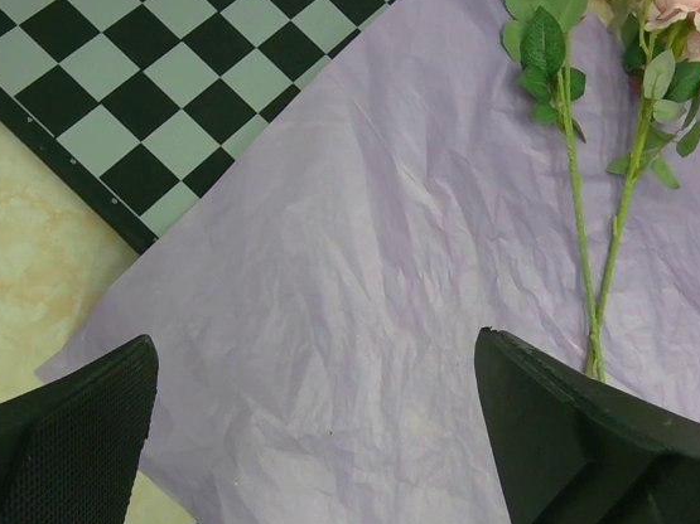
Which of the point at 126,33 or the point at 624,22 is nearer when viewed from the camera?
the point at 126,33

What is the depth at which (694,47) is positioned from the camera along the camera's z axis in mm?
469

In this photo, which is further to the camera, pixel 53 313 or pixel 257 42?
pixel 257 42

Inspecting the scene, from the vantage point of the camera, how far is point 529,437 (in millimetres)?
113

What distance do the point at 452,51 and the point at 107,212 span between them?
0.891ft

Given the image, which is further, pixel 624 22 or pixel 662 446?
pixel 624 22

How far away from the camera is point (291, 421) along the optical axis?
1.105 ft

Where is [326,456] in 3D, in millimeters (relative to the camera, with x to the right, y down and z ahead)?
(-16, 123, 340)

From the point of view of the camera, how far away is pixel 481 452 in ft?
1.235

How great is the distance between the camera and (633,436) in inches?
3.11

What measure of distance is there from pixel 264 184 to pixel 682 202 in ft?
1.174

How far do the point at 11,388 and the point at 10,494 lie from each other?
28.2cm

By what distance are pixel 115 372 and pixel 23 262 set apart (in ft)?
0.863

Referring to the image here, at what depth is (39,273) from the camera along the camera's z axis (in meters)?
0.326

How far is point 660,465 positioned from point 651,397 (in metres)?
0.410

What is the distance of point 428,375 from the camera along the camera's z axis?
37.6 cm

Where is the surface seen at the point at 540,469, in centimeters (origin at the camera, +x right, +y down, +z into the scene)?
(3.7, 4.1, 10.8)

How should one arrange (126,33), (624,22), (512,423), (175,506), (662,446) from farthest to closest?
(624,22) → (126,33) → (175,506) → (512,423) → (662,446)

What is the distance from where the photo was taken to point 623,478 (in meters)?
0.079

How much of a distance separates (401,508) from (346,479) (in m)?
0.043

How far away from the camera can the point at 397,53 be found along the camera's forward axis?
0.385 metres

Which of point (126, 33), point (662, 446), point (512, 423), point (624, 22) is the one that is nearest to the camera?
point (662, 446)

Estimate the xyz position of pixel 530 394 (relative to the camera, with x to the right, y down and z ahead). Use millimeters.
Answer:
(37, 27, 112)
